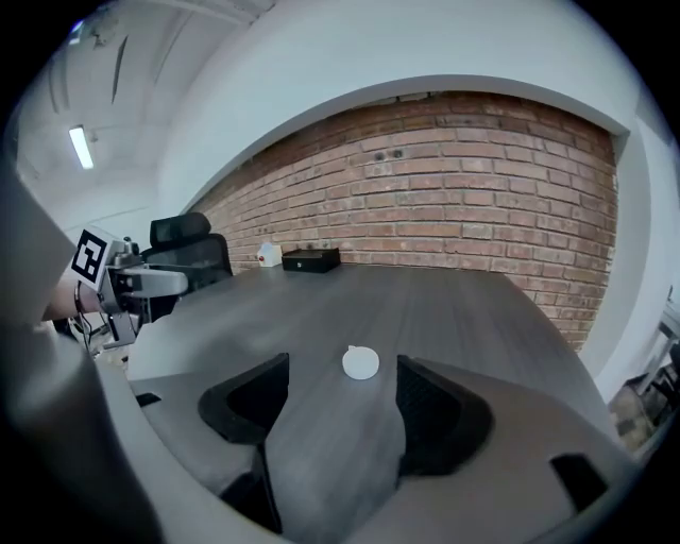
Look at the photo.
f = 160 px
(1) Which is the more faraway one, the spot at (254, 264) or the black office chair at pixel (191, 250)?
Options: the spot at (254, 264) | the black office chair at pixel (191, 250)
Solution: the spot at (254, 264)
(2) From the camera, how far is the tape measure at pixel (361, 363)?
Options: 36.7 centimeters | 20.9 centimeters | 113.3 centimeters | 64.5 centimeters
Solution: 20.9 centimeters
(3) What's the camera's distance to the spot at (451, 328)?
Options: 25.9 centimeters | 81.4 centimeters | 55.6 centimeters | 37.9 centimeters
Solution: 25.9 centimeters
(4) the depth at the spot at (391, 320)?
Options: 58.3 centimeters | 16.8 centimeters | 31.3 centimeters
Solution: 31.3 centimeters
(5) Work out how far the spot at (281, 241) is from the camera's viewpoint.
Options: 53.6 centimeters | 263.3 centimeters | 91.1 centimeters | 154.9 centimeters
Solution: 91.1 centimeters
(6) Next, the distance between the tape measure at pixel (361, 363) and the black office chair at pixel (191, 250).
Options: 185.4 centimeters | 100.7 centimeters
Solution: 100.7 centimeters
